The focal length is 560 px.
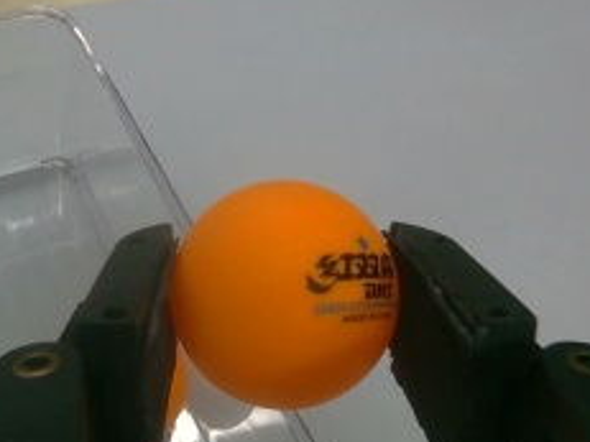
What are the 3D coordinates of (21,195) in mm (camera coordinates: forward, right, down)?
(225, -117, -11)

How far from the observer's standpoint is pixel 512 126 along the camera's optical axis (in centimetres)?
34.0

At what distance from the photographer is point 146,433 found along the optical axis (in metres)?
0.070

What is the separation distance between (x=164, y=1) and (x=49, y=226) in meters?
0.169

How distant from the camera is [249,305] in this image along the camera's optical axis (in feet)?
0.237

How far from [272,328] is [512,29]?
0.391 metres

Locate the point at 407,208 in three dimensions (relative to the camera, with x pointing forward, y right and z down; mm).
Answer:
(281, 54, -6)

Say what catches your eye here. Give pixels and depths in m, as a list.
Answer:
- ball (282, 295): 0.071 m

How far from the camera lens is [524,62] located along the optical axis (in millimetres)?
383

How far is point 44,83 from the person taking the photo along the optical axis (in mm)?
207

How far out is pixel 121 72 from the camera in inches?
11.09

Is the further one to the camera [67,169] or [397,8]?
[397,8]

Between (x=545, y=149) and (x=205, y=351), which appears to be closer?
(x=205, y=351)

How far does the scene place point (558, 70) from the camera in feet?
1.271

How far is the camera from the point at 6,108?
0.208 metres

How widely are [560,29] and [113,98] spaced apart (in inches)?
14.27

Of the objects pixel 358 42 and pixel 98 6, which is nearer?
pixel 98 6

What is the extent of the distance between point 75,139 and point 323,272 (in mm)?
208
